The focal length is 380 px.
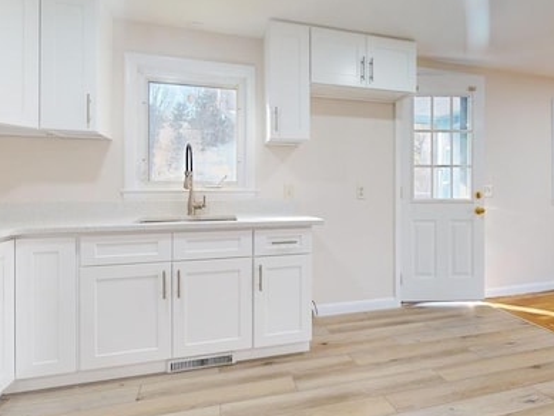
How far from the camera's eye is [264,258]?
8.06ft

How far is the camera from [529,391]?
6.36ft

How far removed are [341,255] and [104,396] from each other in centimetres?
207

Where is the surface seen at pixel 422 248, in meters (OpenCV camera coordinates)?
(1.41, 0.40, 3.58)

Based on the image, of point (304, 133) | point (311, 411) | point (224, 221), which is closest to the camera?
point (311, 411)

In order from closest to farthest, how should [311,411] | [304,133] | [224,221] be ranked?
[311,411], [224,221], [304,133]

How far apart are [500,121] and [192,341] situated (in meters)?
3.69

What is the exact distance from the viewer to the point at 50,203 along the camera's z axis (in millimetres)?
2720

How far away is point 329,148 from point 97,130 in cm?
179

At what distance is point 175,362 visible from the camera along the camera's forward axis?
2.33 meters

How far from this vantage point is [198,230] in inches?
92.3

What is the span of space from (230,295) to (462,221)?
2.46 m

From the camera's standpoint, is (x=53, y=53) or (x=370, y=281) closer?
(x=53, y=53)

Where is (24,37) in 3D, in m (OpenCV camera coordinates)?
(-1.40, -0.95, 2.32)

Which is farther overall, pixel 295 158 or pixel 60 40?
pixel 295 158

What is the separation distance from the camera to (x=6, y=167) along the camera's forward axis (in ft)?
8.77

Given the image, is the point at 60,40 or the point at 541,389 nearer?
the point at 541,389

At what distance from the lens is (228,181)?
3091 mm

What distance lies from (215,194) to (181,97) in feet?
2.56

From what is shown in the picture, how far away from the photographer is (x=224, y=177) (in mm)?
3085

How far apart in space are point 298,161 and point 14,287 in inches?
82.6

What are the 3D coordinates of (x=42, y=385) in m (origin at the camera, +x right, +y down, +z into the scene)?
(-1.28, 0.98, 2.17)

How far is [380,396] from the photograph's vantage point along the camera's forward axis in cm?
195
